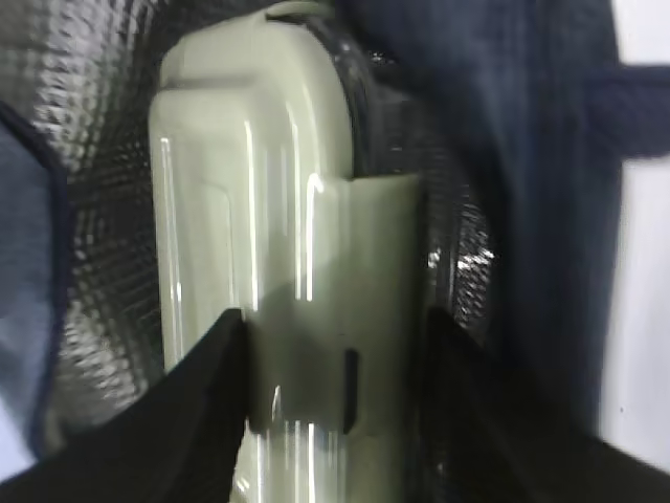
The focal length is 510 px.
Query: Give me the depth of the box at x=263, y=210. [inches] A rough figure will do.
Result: about 4 in
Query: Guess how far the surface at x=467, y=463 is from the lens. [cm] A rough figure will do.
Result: about 8 cm
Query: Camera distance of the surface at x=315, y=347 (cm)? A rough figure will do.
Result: about 9 cm
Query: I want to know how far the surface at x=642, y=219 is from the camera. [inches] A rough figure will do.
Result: about 12 in
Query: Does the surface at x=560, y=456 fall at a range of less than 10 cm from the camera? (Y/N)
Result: Y
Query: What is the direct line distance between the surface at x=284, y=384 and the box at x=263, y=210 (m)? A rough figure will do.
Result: about 0.03 m
